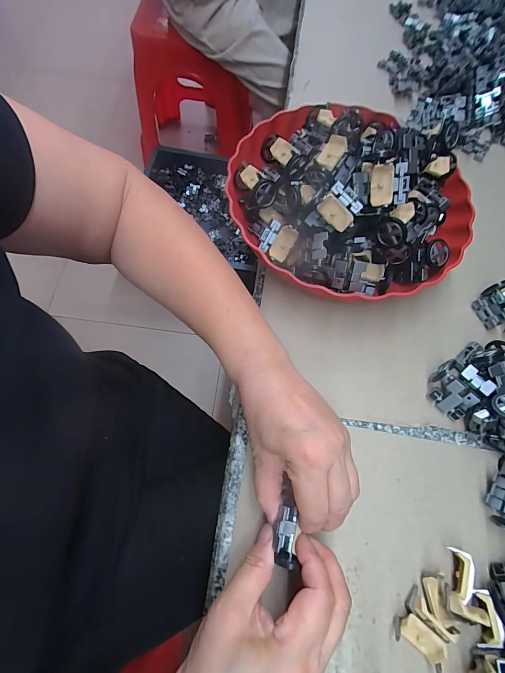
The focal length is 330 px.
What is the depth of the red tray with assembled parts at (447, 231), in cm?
33.6
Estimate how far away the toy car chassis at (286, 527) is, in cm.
23.4
